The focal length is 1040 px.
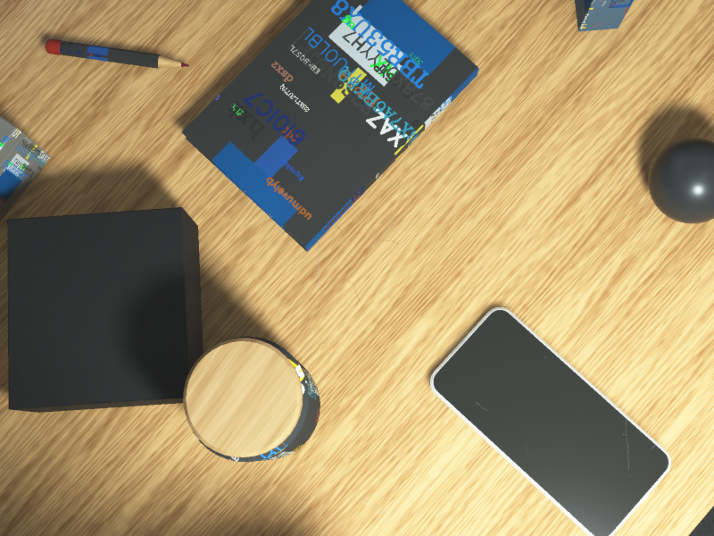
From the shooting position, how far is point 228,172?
0.708 meters

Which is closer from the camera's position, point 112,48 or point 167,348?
point 167,348

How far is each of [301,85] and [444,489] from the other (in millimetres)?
288

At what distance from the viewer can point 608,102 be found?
0.724m

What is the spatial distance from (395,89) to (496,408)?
0.226 metres

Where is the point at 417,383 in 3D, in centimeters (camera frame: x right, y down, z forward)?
(4.0, 7.7, 69.5)

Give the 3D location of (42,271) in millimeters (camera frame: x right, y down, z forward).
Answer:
(-198, 2, 655)

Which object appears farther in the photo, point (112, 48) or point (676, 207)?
point (112, 48)

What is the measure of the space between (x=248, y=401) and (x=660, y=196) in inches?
11.87

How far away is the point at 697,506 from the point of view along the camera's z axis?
26.63 inches

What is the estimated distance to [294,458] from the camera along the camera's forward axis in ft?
2.260

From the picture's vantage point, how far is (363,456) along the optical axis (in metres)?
0.688

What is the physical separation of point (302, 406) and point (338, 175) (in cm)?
18.8

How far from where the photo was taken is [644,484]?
26.44 inches

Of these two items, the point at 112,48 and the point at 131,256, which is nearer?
the point at 131,256

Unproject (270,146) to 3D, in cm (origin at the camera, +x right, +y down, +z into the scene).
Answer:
(-5.9, -8.3, 71.0)

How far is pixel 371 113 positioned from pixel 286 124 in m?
0.059

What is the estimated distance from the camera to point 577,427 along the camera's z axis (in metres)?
0.679

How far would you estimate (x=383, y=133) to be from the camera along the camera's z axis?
27.93 inches

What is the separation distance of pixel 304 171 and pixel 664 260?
0.250 meters

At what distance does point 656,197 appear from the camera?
67.9 centimetres
